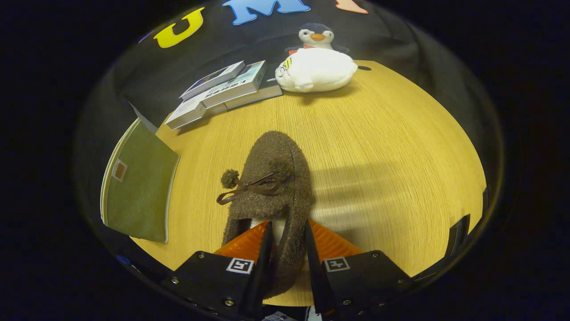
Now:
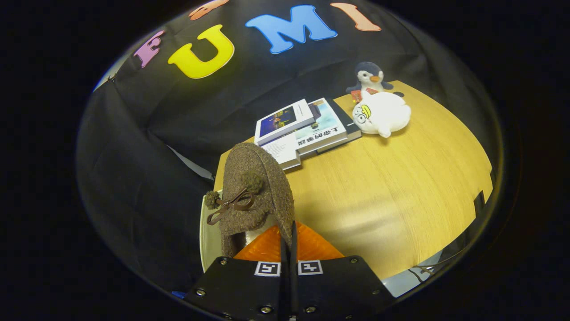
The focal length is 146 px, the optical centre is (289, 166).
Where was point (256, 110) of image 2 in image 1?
[204, 72]
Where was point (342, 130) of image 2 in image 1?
[248, 81]
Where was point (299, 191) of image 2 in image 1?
[191, 149]
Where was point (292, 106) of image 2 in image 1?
[228, 66]
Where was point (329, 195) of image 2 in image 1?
[210, 154]
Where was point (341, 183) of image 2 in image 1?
[227, 141]
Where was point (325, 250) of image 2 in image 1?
on the gripper
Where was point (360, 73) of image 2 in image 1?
[300, 32]
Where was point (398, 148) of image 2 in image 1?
[325, 110]
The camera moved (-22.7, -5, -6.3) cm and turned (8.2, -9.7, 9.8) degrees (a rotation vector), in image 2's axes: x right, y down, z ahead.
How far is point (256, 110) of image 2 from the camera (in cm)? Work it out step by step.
Match in image 1: (204, 72)
Lens distortion: too large to triangulate
Estimated depth ≈ 70.1 cm
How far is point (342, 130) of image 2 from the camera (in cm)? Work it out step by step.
Match in image 1: (248, 81)
Lens distortion: too large to triangulate
Estimated depth ≈ 38.9 cm
